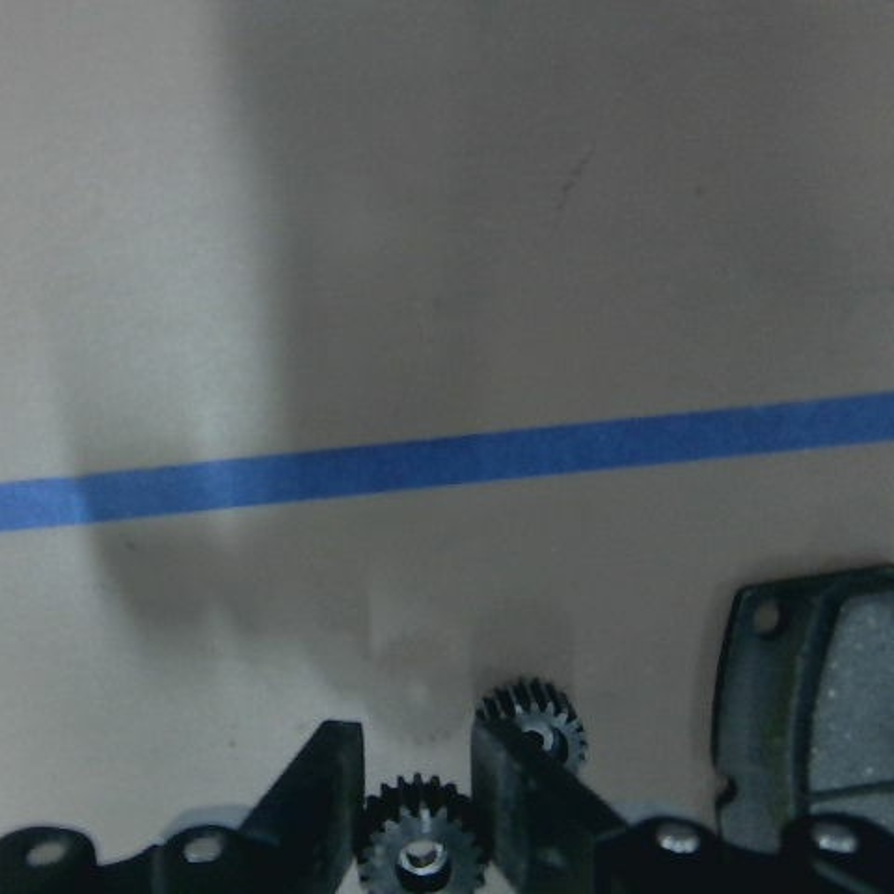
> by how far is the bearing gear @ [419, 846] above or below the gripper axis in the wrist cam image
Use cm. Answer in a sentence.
In the tool frame, the up-or-down offset from the tool line to the bearing gear @ [419, 846] is 0.5 cm down.
